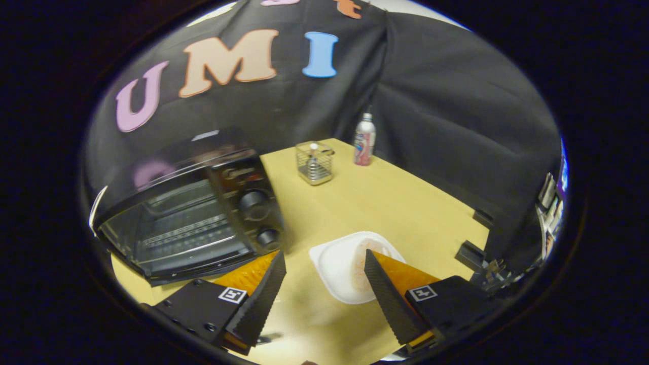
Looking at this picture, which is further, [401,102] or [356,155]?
[401,102]

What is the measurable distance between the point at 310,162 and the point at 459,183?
0.638 meters

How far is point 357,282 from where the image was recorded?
21.0 cm

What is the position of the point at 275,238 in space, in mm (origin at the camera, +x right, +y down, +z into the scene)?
(-74, 78, 214)

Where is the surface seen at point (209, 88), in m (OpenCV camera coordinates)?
(-0.403, -0.389, 0.343)

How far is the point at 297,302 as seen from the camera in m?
0.185

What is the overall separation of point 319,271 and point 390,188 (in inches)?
12.10

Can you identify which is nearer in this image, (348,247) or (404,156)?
(348,247)

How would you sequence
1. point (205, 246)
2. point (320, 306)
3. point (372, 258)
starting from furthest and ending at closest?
1. point (205, 246)
2. point (320, 306)
3. point (372, 258)

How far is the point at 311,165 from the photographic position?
42.4 cm

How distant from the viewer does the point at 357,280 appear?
0.213 m

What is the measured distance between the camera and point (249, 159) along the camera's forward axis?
0.501ft

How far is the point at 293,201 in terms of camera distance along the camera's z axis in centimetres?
38.0

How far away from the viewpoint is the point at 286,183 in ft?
1.451

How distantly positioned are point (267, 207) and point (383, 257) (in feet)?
0.466

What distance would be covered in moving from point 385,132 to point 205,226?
0.889 metres

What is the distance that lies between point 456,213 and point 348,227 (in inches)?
12.05

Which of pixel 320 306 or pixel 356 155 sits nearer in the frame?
pixel 320 306

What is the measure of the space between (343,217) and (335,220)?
0.018 meters

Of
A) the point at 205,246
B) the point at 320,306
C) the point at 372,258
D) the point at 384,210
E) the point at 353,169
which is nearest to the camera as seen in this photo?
the point at 372,258

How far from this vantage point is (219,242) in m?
0.225

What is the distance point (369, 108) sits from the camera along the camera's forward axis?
80.8 cm

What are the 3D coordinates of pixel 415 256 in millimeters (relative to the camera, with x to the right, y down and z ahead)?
(161, 143, 254)
